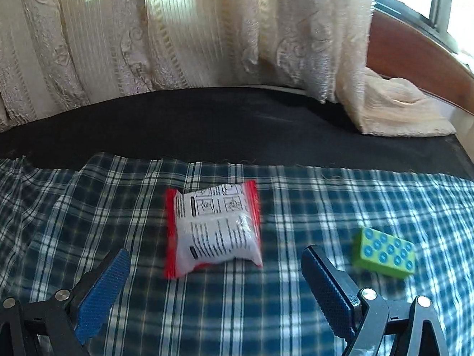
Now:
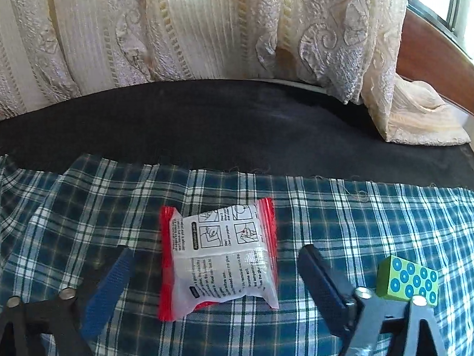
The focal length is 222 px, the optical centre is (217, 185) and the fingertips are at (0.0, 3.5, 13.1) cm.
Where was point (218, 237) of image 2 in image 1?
[211, 207]
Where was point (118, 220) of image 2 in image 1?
[130, 203]
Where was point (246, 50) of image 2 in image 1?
[233, 61]
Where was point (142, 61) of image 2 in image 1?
[144, 72]
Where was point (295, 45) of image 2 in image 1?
[273, 56]
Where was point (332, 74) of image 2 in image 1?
[306, 78]
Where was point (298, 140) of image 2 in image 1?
[280, 136]
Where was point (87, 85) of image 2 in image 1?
[95, 94]
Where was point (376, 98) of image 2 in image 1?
[349, 95]
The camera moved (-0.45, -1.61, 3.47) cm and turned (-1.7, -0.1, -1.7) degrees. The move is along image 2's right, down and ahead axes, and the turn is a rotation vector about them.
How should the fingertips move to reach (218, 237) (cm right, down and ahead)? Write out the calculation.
In image 1: (211, 207)
Lens distortion: small
With the camera's turn undone = (211, 207) rotated by (1.7, 0.1, 1.7) degrees = (211, 200)
Disparity in y = 200 - 237 = -37 px
Pixels from centre = 200 - 185 = 15 px
Depth = (focal length × move down - pixels from centre × move ahead) / disparity = (222 × (-1.61) - 15 × 3.47) / (-37) = (-357.42 - 52.05) / (-37) = -409.47 / (-37) = 11.1 cm
Right of the camera = (x - centre x) × depth / focal length = (218 - 217) × 11.1 / 222 = 0.0 cm
Down from the camera = (y - centre y) × depth / focal length = (237 - 185) × 11.1 / 222 = 2.6 cm
From the fingertips = (right, down, depth) - fingertips = (0.0, 2.6, 11.1) - (0.0, 3.5, 13.1) = (0.0, -0.9, -2.0) cm
Between the fingers? maybe
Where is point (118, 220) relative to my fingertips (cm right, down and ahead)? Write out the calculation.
In image 1: (130, 203)
Lens distortion: small
With the camera's turn undone = (130, 203) rotated by (1.7, 0.1, 1.7) degrees = (130, 194)
Disparity in y = 194 - 220 = -26 px
Pixels from centre = 194 - 185 = 9 px
Depth = (focal length × move down - pixels from centre × move ahead) / disparity = (222 × (-1.61) - 9 × 3.47) / (-26) = (-357.42 - 31.23) / (-26) = -388.65 / (-26) = 14.9 cm
Right of the camera ≈ -7.2 cm
Down from the camera ≈ 2.6 cm
From the fingertips = (right, down, depth) - fingertips = (-7.2, 2.6, 14.9) - (0.0, 3.5, 13.1) = (-7.2, -0.9, 1.8) cm
Between the fingers? no
